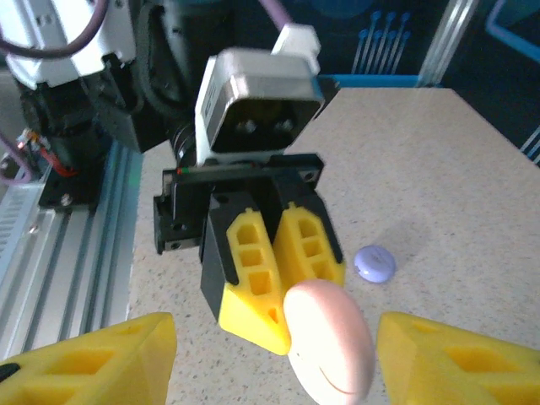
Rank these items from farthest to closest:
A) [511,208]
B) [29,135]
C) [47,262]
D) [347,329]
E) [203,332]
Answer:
1. [511,208]
2. [29,135]
3. [47,262]
4. [203,332]
5. [347,329]

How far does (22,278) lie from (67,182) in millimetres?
144

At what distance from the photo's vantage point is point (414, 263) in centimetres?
42.7

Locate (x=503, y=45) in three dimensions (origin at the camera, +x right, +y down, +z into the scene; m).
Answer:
(0.476, -0.330, 0.670)

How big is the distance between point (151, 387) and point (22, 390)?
1.06 inches

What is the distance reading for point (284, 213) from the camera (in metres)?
0.168

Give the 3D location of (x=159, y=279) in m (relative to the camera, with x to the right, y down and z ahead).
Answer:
(-0.127, 0.084, 0.376)

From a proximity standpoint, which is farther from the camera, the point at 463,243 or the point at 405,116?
the point at 405,116

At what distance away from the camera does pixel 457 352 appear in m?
0.070

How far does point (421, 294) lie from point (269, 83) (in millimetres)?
362

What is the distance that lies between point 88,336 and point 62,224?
0.408 metres

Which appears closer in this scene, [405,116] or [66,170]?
[66,170]

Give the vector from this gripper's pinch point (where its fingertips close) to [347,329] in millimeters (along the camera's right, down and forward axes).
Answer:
(27, 11, 29)

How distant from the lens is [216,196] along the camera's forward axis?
0.165 meters

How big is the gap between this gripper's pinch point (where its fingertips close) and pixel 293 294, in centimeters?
4.6

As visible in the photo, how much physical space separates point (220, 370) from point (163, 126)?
23.2 centimetres

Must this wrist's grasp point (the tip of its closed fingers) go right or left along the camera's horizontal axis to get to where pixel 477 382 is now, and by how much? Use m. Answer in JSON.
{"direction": "right", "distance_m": 0.034}

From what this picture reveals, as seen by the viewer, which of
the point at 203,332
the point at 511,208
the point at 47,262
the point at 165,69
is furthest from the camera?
the point at 511,208

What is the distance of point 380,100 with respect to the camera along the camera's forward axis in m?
0.728

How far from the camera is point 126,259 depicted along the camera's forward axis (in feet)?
1.287

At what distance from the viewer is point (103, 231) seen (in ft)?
1.365

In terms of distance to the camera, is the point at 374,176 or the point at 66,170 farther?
the point at 374,176

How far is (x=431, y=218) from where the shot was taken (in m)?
0.488

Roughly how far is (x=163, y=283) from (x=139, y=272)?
0.032 meters

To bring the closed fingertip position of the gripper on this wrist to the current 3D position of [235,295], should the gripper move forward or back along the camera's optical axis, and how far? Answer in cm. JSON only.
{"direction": "forward", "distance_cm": 4.6}

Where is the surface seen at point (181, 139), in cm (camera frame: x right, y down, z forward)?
(-6.1, -4.5, 22.4)

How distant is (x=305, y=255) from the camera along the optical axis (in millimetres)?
160
